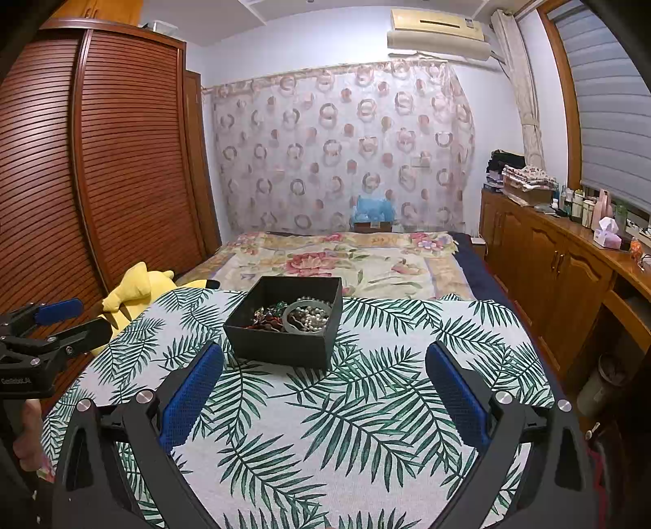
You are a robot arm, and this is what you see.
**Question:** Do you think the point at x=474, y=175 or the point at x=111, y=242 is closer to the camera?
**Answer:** point at x=111, y=242

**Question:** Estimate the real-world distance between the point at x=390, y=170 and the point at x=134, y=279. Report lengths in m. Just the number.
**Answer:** 1.95

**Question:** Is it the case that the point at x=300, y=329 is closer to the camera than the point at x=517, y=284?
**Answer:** Yep

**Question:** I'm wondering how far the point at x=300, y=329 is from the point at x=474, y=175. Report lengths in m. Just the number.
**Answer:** 2.16

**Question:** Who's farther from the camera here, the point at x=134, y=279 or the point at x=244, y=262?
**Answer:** point at x=244, y=262

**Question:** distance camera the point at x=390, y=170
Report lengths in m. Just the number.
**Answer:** 1.92

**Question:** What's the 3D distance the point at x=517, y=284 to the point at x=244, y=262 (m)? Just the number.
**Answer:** 1.71

